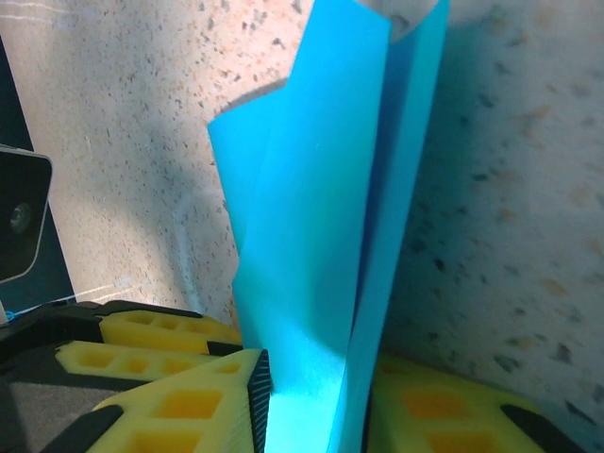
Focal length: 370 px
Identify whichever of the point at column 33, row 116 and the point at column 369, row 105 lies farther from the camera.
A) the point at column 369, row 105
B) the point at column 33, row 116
B
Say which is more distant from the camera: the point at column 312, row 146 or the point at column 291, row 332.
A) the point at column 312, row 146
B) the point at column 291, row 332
B
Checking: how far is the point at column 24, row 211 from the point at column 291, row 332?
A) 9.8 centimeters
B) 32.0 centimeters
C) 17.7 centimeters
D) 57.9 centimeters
A
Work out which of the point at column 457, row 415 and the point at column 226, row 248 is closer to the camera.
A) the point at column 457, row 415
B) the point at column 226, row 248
A
